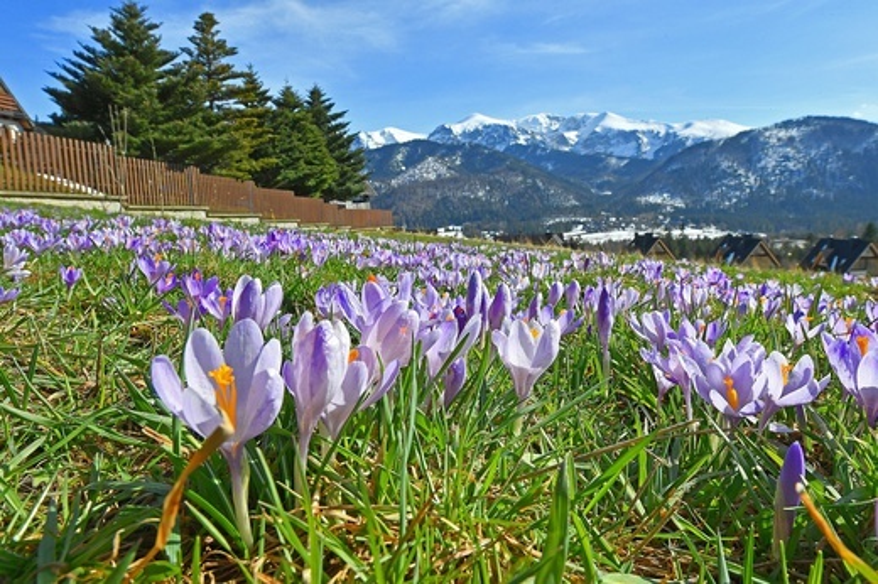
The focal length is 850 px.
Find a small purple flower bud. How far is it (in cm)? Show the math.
Location: (787, 492)
Endpoints: (775, 554), (797, 443)
Span in pixels = √((797 − 775)² + (554 − 443)²) = 113 px
Physical span ≈ 5.4 cm
Distance = focal length × physical span ÷ span in pixels = 850 × 5.4 ÷ 113 = 40.6 cm
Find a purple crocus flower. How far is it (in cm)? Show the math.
Location: (227, 395)
Endpoints: (206, 329), (250, 546)
Span in pixels = √((250 − 206)² + (546 − 329)²) = 221 px
Physical span ≈ 10.2 cm
Distance = focal length × physical span ÷ span in pixels = 850 × 10.2 ÷ 221 = 39.2 cm
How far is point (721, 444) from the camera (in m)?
0.419
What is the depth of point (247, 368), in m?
0.394
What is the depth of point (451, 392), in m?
0.419
